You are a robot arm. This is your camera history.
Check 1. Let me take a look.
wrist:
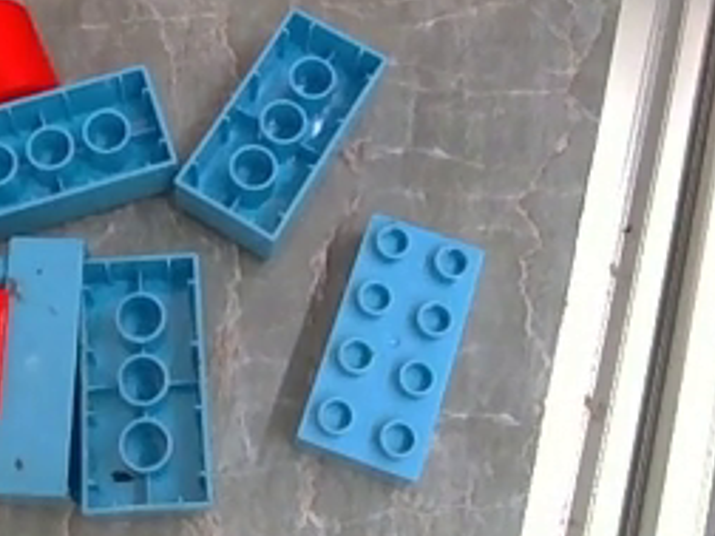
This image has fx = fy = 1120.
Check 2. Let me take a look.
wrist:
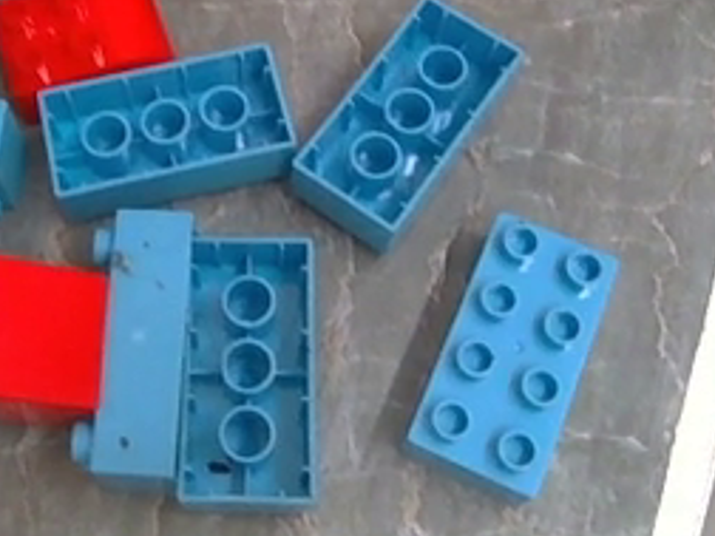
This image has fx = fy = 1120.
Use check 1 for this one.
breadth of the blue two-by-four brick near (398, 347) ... 3 centimeters
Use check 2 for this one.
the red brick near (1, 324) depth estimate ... 25 centimeters
